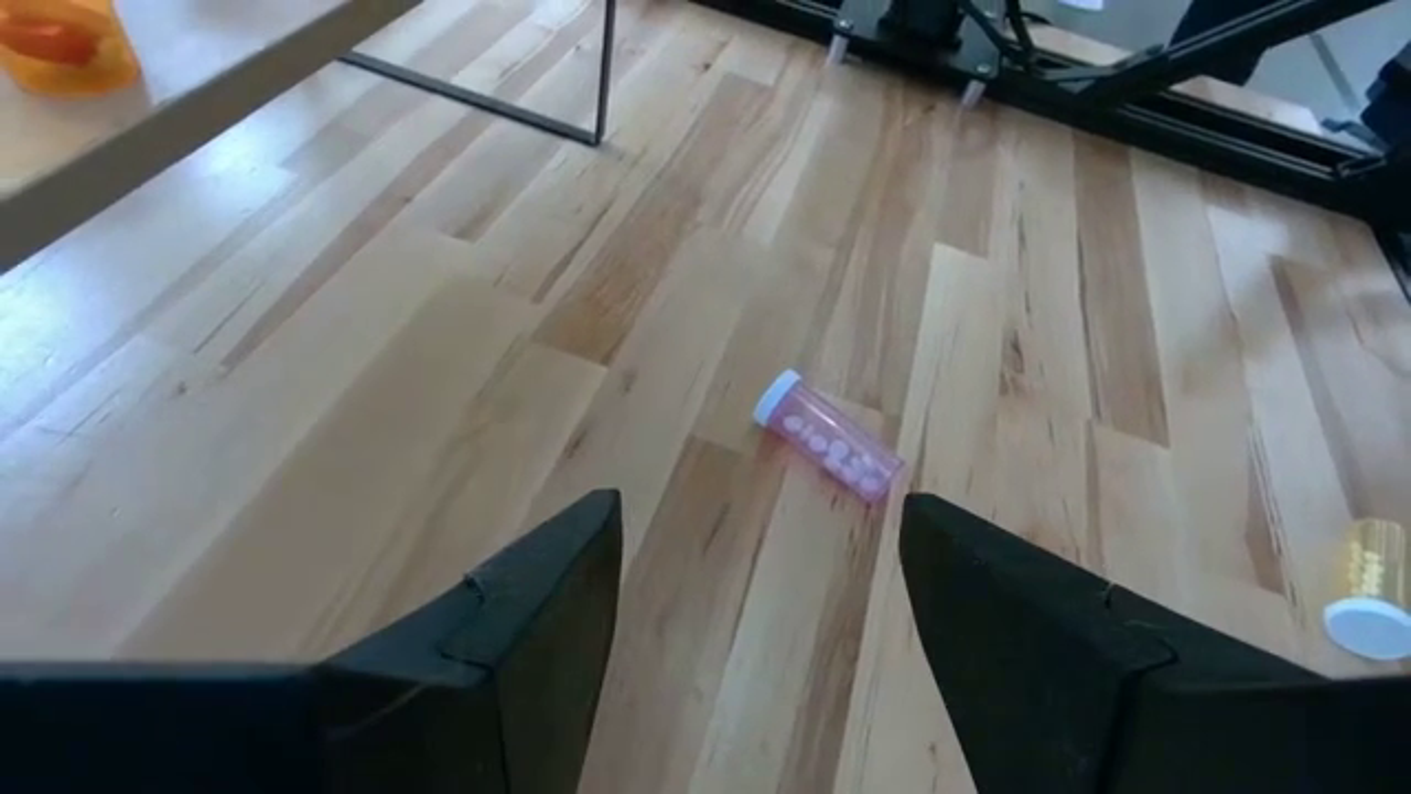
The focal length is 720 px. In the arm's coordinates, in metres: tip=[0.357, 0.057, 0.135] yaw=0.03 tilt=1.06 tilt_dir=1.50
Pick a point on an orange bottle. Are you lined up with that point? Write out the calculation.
Orange bottle: pixel (67, 51)
Spot straight below the gripper: (664, 771)
Error right in the picture: about -0.145 m
Error up in the picture: about 0.092 m
Picture right, in the arm's axes = (cos(yaw), sin(yaw)) = (cos(0.03), sin(0.03)) = (1.000, 0.030)
Picture up, in the arm's axes = (-sin(yaw), cos(yaw)) = (-0.030, 1.000)
Move = error right * picture right + error up * picture up = -0.145 * (1.000, 0.030) + 0.092 * (-0.030, 1.000) = (-0.148, 0.088) m
New position = tip + move = (0.357, 0.057) + (-0.148, 0.088) = (0.209, 0.145) m
Length of the move = sqrt((-0.148)^2 + 0.088^2) = 0.172 m
Lined up (within 0.02 m)? 0.172 >= 0.02, so no
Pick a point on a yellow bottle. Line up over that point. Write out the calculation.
Yellow bottle: pixel (1363, 618)
Spot straight below the gripper: (664, 771)
Error right in the picture: about 0.276 m
Error up in the picture: about 0.061 m
Picture right, in the arm's axes = (cos(yaw), sin(yaw)) = (cos(0.03), sin(0.03)) = (1.000, 0.030)
Picture up, in the arm's axes = (-sin(yaw), cos(yaw)) = (-0.030, 1.000)
Move = error right * picture right + error up * picture up = 0.276 * (1.000, 0.030) + 0.061 * (-0.030, 1.000) = (0.274, 0.069) m
New position = tip + move = (0.357, 0.057) + (0.274, 0.069) = (0.631, 0.126) m
Length of the move = sqrt(0.274^2 + 0.069^2) = 0.283 m
Lined up to begin with (within 0.02 m)? 0.283 >= 0.02, so no
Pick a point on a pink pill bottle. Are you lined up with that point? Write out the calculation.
Pink pill bottle: pixel (796, 411)
Spot straight below the gripper: (664, 771)
Error right in the picture: about 0.047 m
Error up in the picture: about 0.135 m
Picture right, in the arm's axes = (cos(yaw), sin(yaw)) = (cos(0.03), sin(0.03)) = (1.000, 0.030)
Picture up, in the arm's axes = (-sin(yaw), cos(yaw)) = (-0.030, 1.000)
Move = error right * picture right + error up * picture up = 0.047 * (1.000, 0.030) + 0.135 * (-0.030, 1.000) = (0.043, 0.136) m
New position = tip + move = (0.357, 0.057) + (0.043, 0.136) = (0.400, 0.193) m
Length of the move = sqrt(0.043^2 + 0.136^2) = 0.143 m
Lined up (within 0.02 m)? 0.143 >= 0.02, so no
